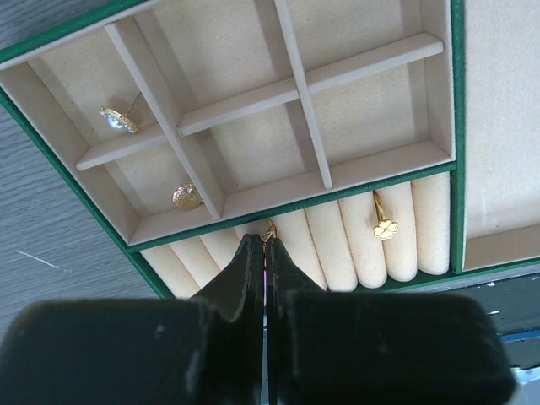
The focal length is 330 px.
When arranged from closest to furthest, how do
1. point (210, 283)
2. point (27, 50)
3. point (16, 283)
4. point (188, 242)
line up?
point (210, 283), point (27, 50), point (188, 242), point (16, 283)

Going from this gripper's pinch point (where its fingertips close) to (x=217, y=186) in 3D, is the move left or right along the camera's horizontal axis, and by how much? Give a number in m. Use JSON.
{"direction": "left", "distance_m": 0.021}

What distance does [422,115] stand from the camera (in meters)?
0.135

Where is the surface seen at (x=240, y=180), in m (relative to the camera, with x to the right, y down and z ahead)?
(-0.014, -0.011, 0.153)

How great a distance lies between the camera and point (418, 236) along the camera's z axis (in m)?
0.165

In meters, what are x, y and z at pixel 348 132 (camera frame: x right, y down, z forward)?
(0.033, -0.030, 0.140)

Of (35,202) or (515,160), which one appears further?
(35,202)

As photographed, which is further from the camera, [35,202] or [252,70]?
[35,202]

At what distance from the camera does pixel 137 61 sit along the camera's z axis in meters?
0.115

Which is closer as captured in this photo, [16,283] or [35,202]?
[35,202]

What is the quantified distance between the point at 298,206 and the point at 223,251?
0.046 metres

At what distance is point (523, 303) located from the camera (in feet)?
0.674

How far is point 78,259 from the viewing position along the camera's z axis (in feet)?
0.623

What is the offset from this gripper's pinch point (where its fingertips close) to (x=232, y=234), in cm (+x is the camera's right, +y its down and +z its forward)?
(-1.5, -0.4, 0.6)

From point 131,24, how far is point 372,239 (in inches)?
5.35

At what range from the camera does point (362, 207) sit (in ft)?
0.493

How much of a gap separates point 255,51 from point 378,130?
2.35 inches

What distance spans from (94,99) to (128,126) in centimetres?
1.7

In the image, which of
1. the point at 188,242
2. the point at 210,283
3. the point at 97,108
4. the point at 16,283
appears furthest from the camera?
the point at 16,283

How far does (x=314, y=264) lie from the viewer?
0.559 feet

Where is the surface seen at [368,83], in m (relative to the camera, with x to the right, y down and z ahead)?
(0.038, -0.047, 0.127)

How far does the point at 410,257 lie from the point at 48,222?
0.627ft

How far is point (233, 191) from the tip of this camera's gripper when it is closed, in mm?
29

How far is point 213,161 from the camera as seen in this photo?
148mm

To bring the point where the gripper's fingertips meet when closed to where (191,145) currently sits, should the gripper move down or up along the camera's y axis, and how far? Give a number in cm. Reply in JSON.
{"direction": "up", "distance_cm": 4.3}

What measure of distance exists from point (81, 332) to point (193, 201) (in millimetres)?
123

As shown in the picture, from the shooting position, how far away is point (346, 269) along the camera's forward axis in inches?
6.87
